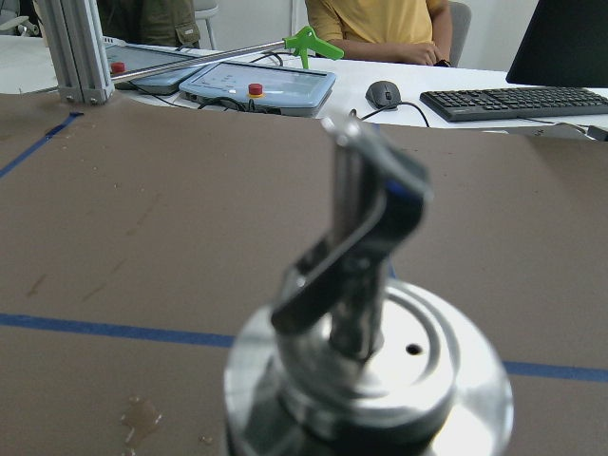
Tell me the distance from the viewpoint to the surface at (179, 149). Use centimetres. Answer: I'd estimate 52.4 centimetres.
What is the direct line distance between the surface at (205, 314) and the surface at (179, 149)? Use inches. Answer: Roughly 10.6 inches in a straight line.
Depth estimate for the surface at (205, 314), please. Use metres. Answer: 0.318 metres or so.
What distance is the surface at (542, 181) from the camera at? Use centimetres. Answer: Its depth is about 50.6 centimetres.
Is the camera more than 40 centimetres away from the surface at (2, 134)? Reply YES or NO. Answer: YES
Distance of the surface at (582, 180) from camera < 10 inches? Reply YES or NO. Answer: NO
